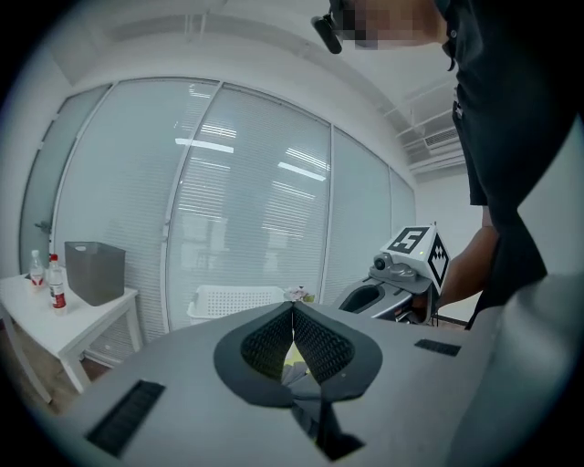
How far is the spot at pixel 234,283 from the spot at pixel 328,321?
a. 20.3 centimeters
b. 41.3 centimeters
c. 84.0 centimeters
Answer: c. 84.0 centimeters
Distance of the spot at pixel 234,283 from the lens?
a. 10.1 centimeters
b. 39.6 centimeters
c. 20.1 centimeters
d. 78.4 centimeters
Answer: d. 78.4 centimeters
As seen in the photo, which lies farther from the camera: the spot at pixel 311,227 or the spot at pixel 328,321?
a. the spot at pixel 328,321
b. the spot at pixel 311,227
Answer: b. the spot at pixel 311,227
How far into the scene is the spot at pixel 367,174, counting from the camera?
a. 446.7 centimeters
b. 133.8 centimeters
c. 73.2 centimeters
d. 244.4 centimeters
Answer: b. 133.8 centimeters
Tell me if the spot at pixel 365,164 is farther away than the spot at pixel 219,157.
a. No
b. Yes
Answer: b. Yes
The spot at pixel 325,285 — depth?
a. 106.3 centimeters
b. 223.2 centimeters
c. 154.0 centimeters
Answer: a. 106.3 centimeters
Straight-line distance, the spot at pixel 365,164 to the spot at pixel 311,227?
a. 66.0 centimeters
b. 104.4 centimeters
c. 165.2 centimeters
Answer: b. 104.4 centimeters
